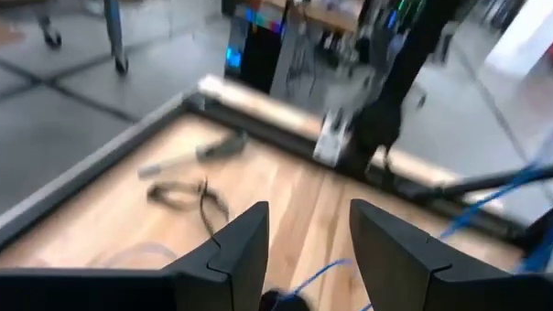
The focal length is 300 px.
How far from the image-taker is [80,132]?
1.61 meters

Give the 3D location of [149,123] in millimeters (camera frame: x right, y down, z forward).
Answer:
(-237, -59, 557)

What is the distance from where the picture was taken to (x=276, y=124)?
2.186 ft

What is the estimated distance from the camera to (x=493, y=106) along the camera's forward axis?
3375 mm

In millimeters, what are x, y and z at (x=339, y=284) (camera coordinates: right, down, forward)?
(88, 180, 409)

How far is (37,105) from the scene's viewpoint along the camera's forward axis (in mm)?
1699

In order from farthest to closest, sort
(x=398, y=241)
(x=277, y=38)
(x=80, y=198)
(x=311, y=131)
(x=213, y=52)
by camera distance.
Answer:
1. (x=213, y=52)
2. (x=277, y=38)
3. (x=311, y=131)
4. (x=80, y=198)
5. (x=398, y=241)

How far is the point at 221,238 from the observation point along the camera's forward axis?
7.3cm

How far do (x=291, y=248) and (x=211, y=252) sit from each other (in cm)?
39.0

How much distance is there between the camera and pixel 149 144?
0.53m

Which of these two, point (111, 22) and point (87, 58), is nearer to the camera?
point (111, 22)

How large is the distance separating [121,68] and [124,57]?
83 mm

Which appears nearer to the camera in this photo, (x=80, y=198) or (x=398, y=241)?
(x=398, y=241)

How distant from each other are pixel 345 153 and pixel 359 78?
9.598 feet

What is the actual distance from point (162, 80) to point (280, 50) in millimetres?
912

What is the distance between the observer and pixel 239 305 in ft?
0.21

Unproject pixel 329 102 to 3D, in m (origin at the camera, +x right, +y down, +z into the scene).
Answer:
(0.477, -0.476, 2.692)

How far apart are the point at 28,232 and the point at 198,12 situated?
3847mm

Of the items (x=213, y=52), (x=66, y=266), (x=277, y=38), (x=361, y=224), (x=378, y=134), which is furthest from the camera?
(x=213, y=52)

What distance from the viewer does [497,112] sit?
3246 mm

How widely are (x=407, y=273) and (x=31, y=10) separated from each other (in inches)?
90.35

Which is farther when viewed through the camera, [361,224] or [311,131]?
[311,131]

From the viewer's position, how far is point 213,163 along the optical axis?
1.766 ft
